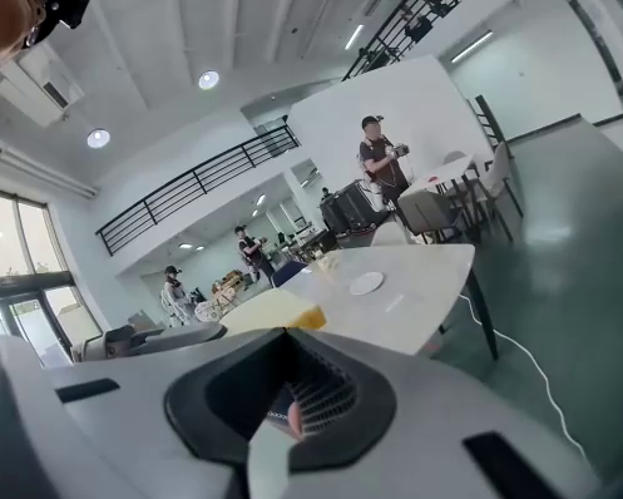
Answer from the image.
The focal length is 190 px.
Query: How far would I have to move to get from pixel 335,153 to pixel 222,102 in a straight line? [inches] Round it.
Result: 135 inches
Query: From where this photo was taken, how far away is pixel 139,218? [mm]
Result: 3477 millimetres
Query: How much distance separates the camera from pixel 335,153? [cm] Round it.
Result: 405 centimetres
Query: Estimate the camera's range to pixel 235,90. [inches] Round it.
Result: 157 inches
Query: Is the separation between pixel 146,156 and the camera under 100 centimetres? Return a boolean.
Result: False
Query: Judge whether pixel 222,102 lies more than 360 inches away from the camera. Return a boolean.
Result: False
